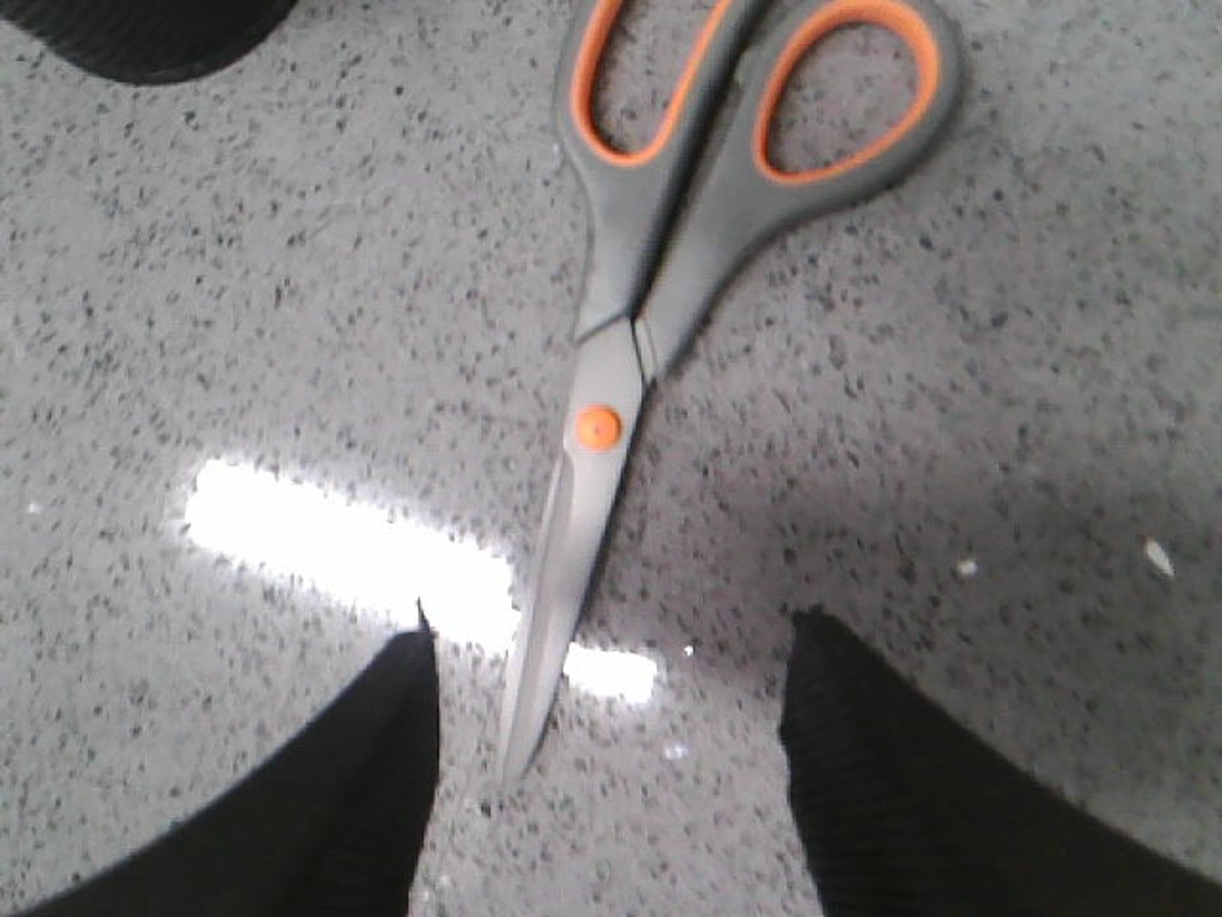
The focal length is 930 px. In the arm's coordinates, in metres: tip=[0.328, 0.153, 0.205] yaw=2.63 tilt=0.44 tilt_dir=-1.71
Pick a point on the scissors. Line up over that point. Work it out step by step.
Scissors: pixel (684, 209)
Where the gripper would land: (688, 601)
Offset right in the image ≈ 0.003 m
Offset up in the image ≈ 0.084 m
Image right, in the arm's axes = (cos(yaw), sin(yaw)) = (cos(2.63), sin(2.63)) = (-0.872, 0.490)
Image up, in the arm's axes = (-sin(yaw), cos(yaw)) = (-0.490, -0.872)
Move = offset right × image right + offset up × image up = 0.003 × (-0.872, 0.490) + 0.084 × (-0.490, -0.872) = (-0.044, -0.072) m
Target = tip + move = (0.328, 0.153) + (-0.044, -0.072) = (0.284, 0.081) m
Distance to move = √((-0.044)² + (-0.072)²) = 0.084 m
Lined up already (within 0.02 m)? 0.084 ≥ 0.02, so no
